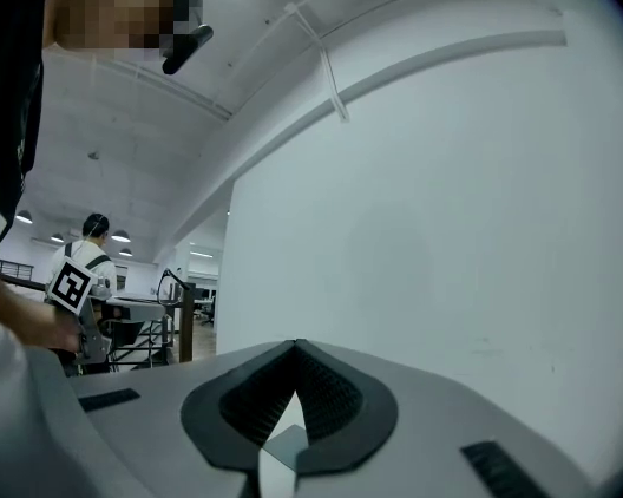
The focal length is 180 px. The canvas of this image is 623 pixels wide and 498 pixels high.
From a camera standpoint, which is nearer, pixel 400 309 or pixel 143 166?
pixel 400 309

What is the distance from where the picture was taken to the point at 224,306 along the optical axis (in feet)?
3.459

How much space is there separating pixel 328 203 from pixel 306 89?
3.049 feet

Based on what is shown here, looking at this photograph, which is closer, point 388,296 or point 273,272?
point 388,296

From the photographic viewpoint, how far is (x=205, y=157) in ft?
7.555

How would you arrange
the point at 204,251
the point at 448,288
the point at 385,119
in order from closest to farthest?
the point at 448,288, the point at 385,119, the point at 204,251

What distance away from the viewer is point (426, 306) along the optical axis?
41.6 cm

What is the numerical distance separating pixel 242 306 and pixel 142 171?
4.331 meters

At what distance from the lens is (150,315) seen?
0.212 m

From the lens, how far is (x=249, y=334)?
2.743 feet

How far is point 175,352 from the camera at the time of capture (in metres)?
2.480

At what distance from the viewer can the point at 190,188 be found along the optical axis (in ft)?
8.327

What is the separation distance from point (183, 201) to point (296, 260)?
10.203 ft

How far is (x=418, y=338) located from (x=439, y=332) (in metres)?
0.057

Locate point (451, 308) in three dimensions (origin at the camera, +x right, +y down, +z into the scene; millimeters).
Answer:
(352, 145, 376)

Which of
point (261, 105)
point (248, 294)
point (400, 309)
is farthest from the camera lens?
point (261, 105)

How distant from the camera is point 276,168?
100.2cm

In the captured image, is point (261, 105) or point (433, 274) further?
point (261, 105)

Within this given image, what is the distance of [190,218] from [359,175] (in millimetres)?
2421

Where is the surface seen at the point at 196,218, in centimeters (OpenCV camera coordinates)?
(-158.1, -42.8, 215.9)

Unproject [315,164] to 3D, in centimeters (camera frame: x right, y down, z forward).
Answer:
(2.3, -39.7, 79.7)

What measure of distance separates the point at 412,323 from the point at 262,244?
0.757 meters

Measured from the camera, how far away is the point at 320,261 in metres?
0.664
